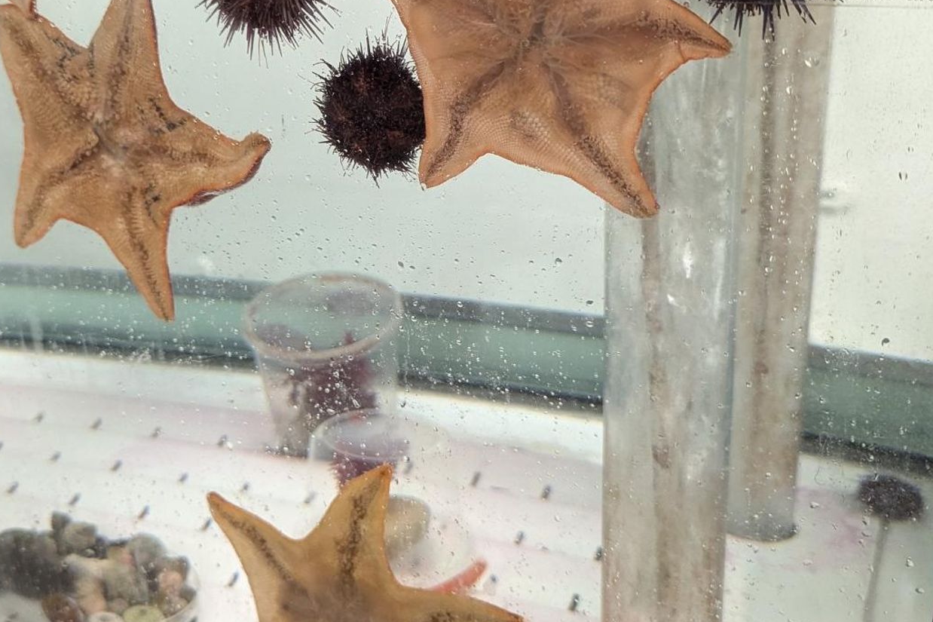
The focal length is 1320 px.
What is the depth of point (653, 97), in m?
0.540
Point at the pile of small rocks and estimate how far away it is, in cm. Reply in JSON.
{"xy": [90, 577], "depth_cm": 79.5}
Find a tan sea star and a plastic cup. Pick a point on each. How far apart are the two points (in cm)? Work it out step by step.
Tan sea star: pixel (539, 32), depth ≈ 54.1 cm
Plastic cup: pixel (322, 350), depth ≈ 67.4 cm
Gap in the image plane ≈ 17.2 cm
Depth gap = 67.4 - 54.1 = 13.3 cm
Straight-line distance = sqrt(gap in the image plane^2 + depth gap^2) = sqrt(17.2^2 + 13.3^2) = 21.7 cm
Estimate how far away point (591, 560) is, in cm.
63.5
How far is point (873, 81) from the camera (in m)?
0.505
